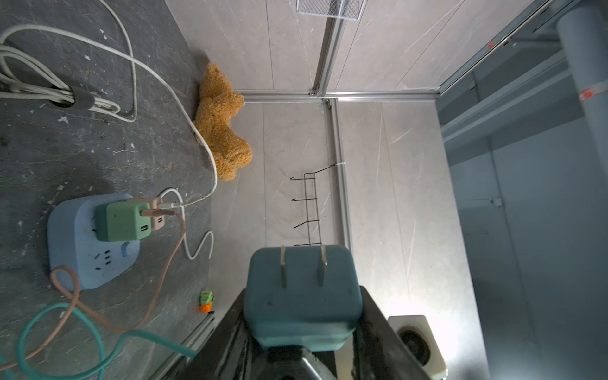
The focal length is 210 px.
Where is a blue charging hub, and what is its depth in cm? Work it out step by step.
Position in the image: (98, 259)
Edges: (86, 196), (99, 286)
Span in pixels = sqrt((99 - 86)^2 + (286 - 196)^2) = 91 px
Physical span ≈ 9.7 cm
Depth = focal length * physical span / span in pixels = 210 * 9.7 / 91 = 22.4 cm
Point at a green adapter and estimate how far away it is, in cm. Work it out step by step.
Position in the image: (121, 224)
Edges: (122, 201), (124, 240)
Span in pixels = sqrt((124 - 122)^2 + (240 - 201)^2) = 39 px
Physical span ≈ 4.2 cm
Depth = focal length * physical span / span in pixels = 210 * 4.2 / 39 = 22.6 cm
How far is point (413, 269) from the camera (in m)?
0.772
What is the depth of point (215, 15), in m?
0.538
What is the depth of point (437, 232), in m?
0.804
